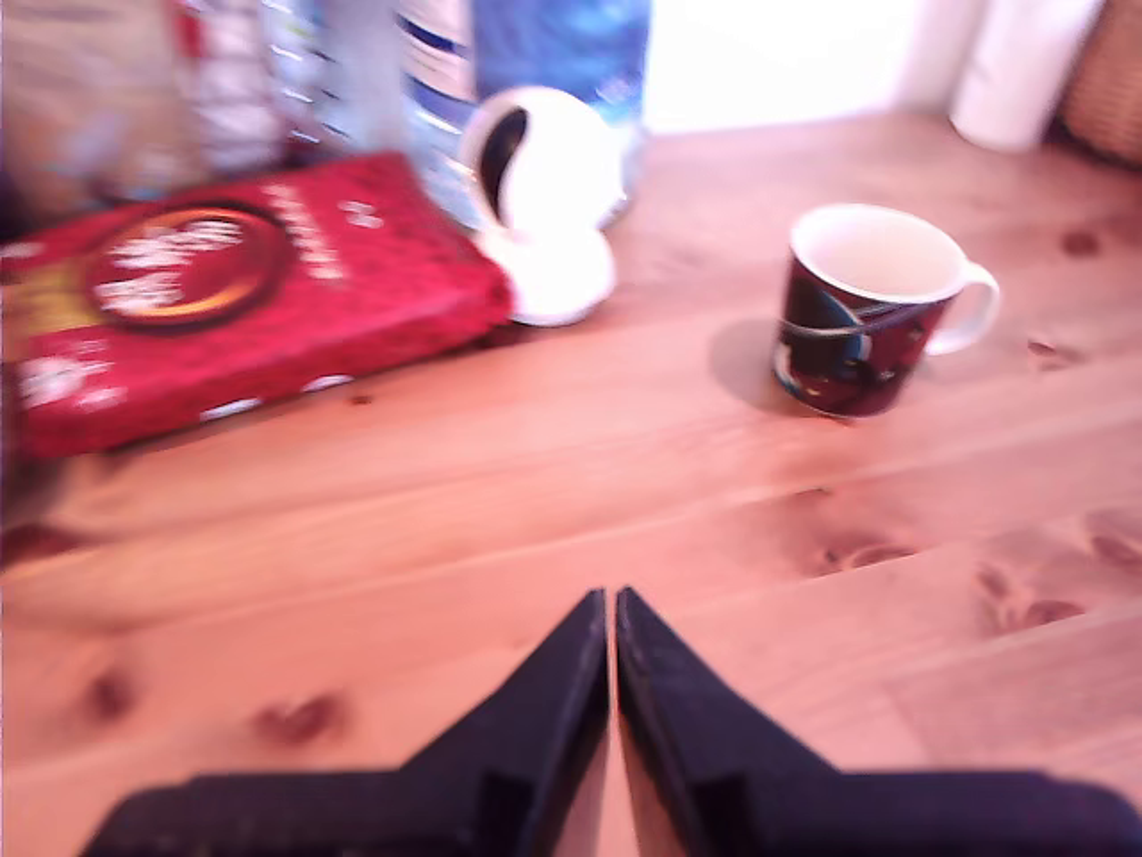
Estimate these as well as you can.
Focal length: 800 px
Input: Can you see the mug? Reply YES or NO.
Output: YES
